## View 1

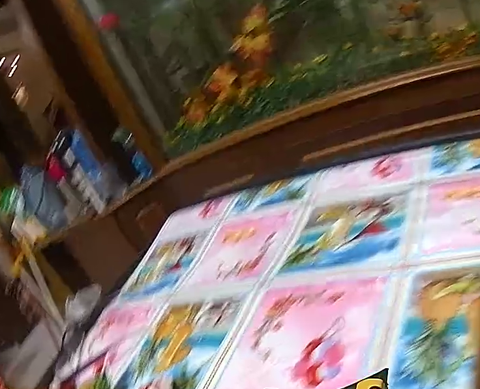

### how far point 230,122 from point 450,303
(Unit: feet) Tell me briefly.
~4.0 ft

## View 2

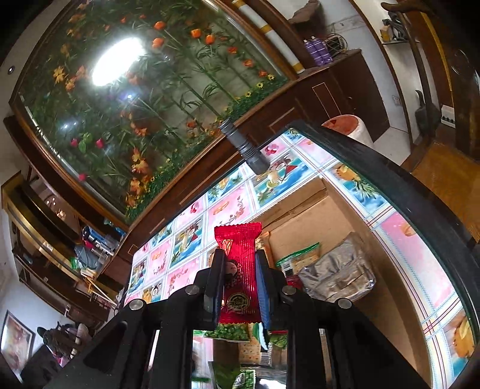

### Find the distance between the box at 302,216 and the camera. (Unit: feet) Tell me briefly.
The depth is 0.9 ft.

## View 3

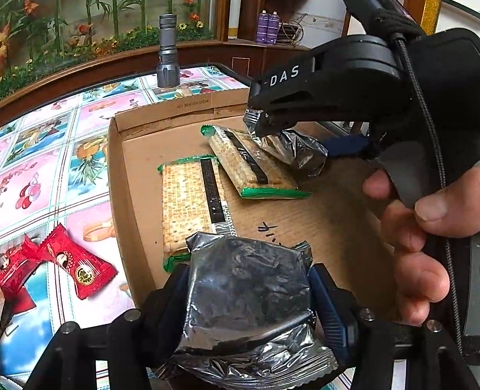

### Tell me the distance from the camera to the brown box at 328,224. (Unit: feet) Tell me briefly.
Around 0.6 ft.

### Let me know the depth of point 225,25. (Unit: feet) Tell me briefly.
3.6 ft, roughly.

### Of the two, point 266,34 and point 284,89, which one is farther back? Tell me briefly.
My answer is point 266,34.

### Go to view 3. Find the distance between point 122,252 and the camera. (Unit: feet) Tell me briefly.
It's 0.4 ft away.

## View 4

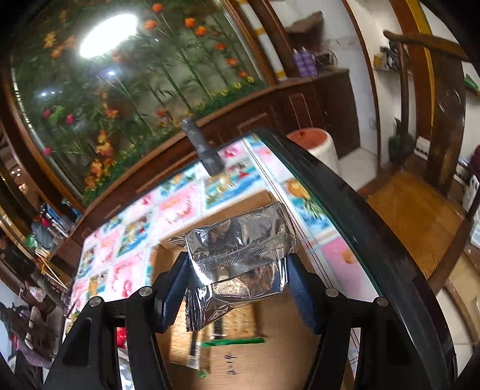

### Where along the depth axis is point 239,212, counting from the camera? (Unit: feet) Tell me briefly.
0.9 ft from the camera.

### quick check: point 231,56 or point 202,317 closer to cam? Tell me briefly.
Point 202,317, it seems.

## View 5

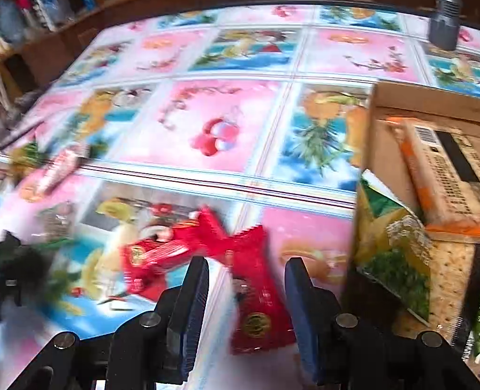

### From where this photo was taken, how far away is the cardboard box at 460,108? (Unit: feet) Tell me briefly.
Roughly 0.6 ft.

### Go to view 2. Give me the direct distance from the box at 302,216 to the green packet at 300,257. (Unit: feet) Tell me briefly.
About 0.3 ft apart.

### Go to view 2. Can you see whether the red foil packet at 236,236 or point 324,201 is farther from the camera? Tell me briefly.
That's point 324,201.

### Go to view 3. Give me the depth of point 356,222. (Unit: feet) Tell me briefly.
I'd say 0.6 ft.

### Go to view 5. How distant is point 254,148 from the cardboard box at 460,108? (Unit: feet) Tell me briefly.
They're about 0.6 ft apart.

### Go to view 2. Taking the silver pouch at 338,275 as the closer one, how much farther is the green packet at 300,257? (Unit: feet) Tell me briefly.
The gap is 0.2 ft.

